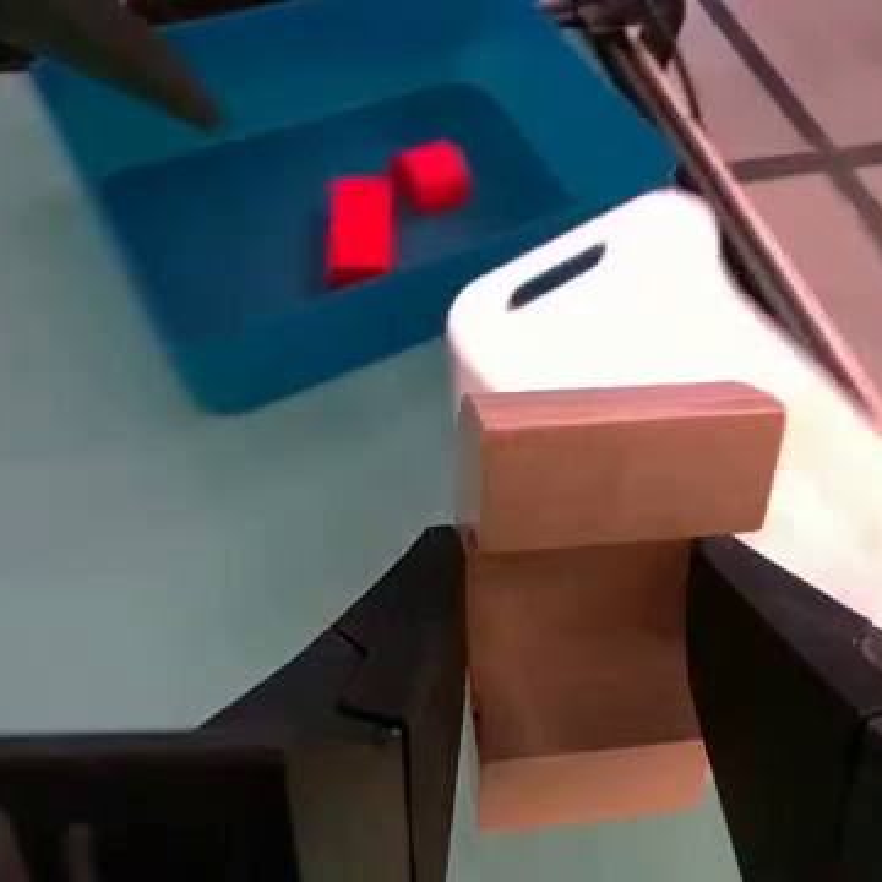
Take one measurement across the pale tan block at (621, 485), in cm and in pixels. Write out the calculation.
Physical size ≈ 1.8 cm
Opposite edges: (617, 388), (624, 542)
Size in the image = √((624 − 617)² + (542 − 388)²) = 154 px
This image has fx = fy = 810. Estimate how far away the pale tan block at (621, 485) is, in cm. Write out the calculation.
Depth = focal length × physical size / size in the image = 810 × 1.8 / 154 = 9.5 cm
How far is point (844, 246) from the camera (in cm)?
169.8
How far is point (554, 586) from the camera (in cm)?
10.2
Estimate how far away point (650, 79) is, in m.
0.50
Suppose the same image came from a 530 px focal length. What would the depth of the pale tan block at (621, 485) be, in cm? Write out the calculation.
Depth = focal length × physical size / size in the image = 530 × 1.8 / 154 = 6.2 cm
